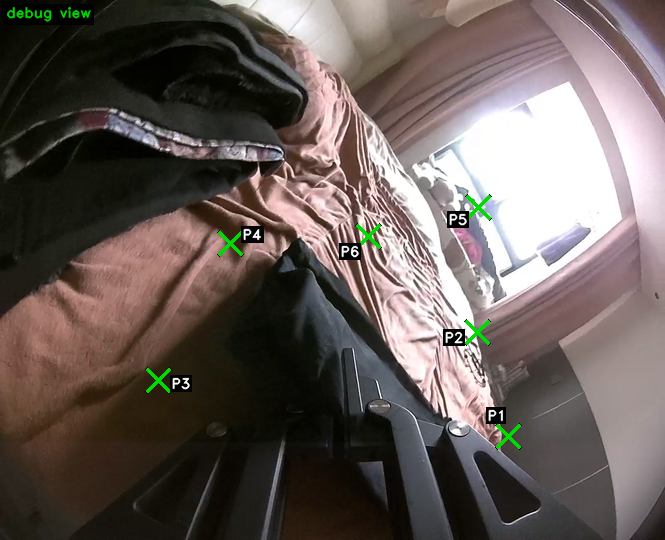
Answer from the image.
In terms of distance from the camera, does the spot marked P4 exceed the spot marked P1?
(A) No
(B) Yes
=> A
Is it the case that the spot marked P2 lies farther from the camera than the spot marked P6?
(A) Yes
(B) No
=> A
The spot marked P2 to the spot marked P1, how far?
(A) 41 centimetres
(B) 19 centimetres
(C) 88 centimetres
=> C
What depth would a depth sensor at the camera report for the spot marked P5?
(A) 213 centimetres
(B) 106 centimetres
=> A
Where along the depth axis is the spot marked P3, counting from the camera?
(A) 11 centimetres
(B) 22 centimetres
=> A
